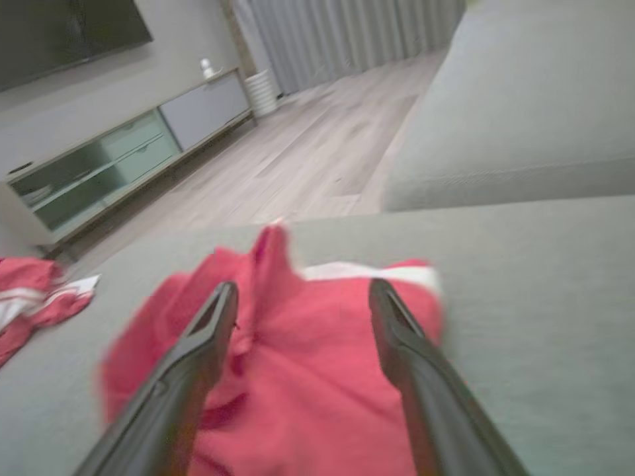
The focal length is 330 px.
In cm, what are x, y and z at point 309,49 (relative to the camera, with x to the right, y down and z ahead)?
(-9.2, -198.4, 357.1)

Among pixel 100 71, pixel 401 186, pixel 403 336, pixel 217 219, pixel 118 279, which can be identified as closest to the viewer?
pixel 403 336

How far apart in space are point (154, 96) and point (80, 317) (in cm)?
262.5

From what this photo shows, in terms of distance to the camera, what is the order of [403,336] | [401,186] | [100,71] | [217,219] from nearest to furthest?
[403,336] < [401,186] < [217,219] < [100,71]

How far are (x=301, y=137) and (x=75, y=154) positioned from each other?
4.386ft

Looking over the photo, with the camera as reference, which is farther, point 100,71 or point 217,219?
point 100,71

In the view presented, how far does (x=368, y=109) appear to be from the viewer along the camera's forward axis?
2181mm

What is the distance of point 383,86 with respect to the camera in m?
2.553

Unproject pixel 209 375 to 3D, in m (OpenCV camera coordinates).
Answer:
(-0.027, 0.035, 0.078)

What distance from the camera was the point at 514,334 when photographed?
0.165 meters

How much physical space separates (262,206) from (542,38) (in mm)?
1055

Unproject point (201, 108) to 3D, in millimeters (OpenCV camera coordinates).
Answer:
(-860, -955, 2436)

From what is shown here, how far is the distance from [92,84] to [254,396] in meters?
2.668

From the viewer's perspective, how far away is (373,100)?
2.309 m

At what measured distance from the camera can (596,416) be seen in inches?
4.86

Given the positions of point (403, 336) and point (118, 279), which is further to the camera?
point (118, 279)

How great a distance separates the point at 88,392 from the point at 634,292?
0.359 metres

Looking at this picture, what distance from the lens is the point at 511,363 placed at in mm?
152

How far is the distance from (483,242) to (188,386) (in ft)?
0.736

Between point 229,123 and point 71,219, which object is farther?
point 229,123

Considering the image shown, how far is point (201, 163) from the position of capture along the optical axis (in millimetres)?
2536

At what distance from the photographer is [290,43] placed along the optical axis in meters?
3.604

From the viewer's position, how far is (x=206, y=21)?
2.928 metres
